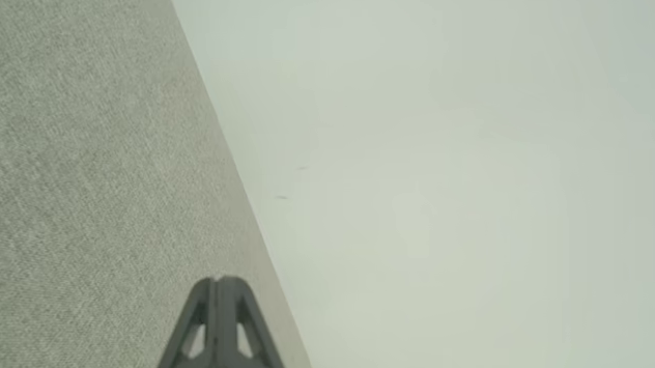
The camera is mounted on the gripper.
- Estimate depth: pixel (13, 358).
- ~16.1 cm
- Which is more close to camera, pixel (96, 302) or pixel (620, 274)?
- pixel (96, 302)
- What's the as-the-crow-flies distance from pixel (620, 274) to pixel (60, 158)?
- ~71.9 cm
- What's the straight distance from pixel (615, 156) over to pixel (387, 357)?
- ~40.1 cm
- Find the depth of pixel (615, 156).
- ~68.9 cm
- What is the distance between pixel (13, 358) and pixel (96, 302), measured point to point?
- ~5.7 cm
